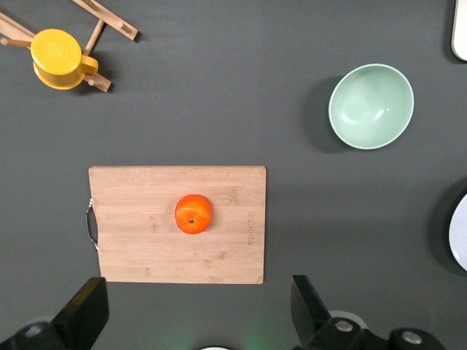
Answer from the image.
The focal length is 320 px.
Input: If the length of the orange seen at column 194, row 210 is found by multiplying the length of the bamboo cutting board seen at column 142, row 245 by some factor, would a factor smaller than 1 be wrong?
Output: no
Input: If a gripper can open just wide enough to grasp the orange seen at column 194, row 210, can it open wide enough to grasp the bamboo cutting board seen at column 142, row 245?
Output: no
